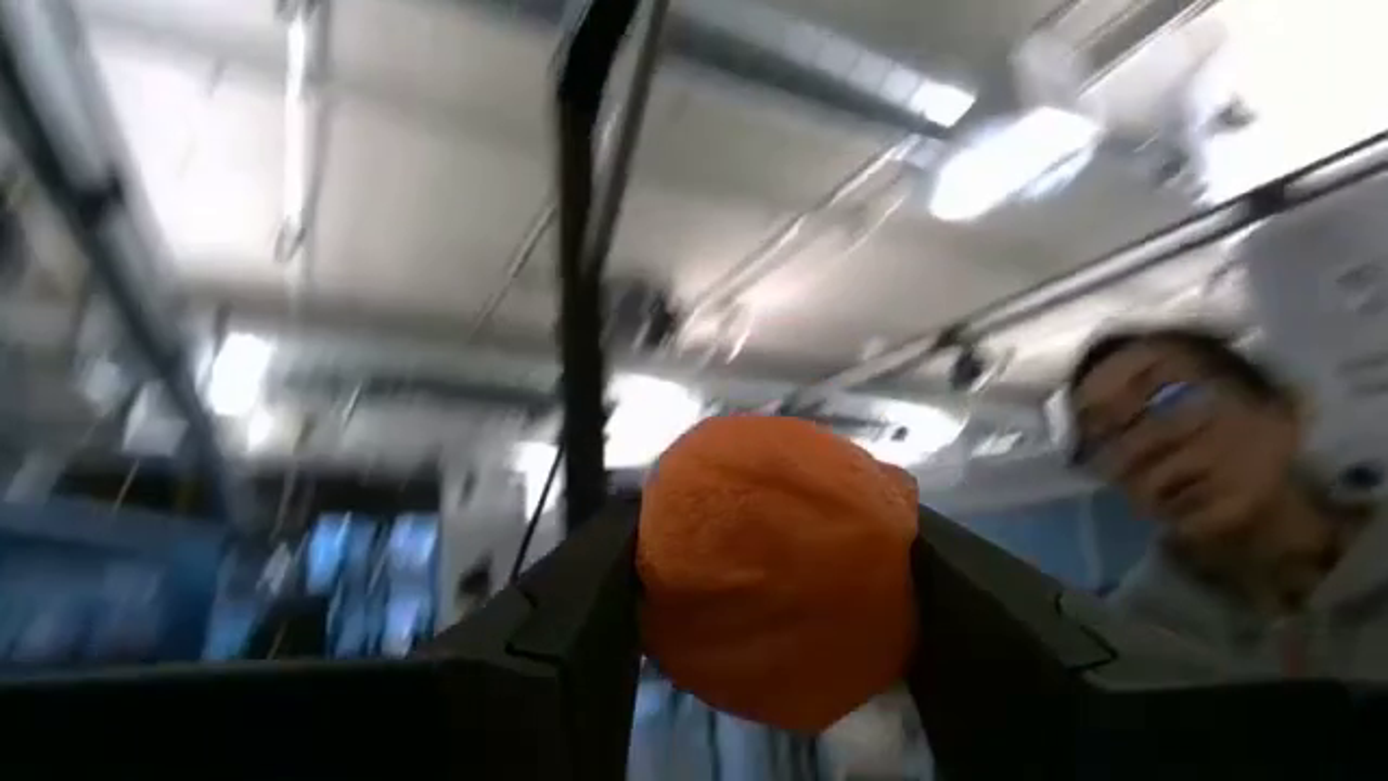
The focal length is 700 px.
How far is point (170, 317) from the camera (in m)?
2.399
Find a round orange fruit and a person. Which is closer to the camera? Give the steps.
Round orange fruit: pixel (775, 552), depth ≈ 8.5 cm
Person: pixel (1215, 478), depth ≈ 57.5 cm
Comparison: 8.5 < 57.5
Closer: round orange fruit
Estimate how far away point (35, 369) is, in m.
3.016
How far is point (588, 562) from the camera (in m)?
0.080
